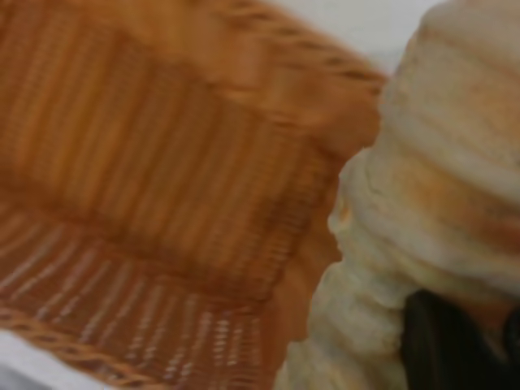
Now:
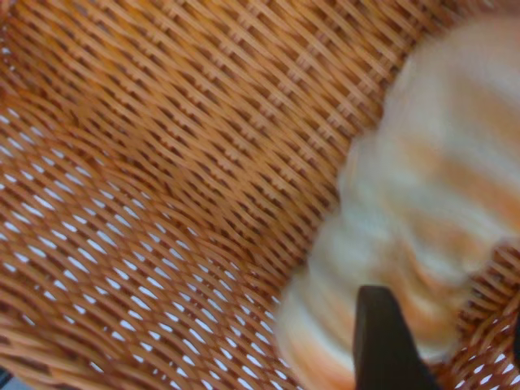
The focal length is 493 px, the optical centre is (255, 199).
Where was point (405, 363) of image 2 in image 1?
on the gripper
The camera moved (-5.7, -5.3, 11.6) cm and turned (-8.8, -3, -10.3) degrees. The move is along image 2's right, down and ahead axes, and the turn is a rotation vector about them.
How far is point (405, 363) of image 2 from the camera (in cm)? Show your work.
In image 1: it moves with the camera, so can't triangulate
Depth by eye ≈ 9.0 cm
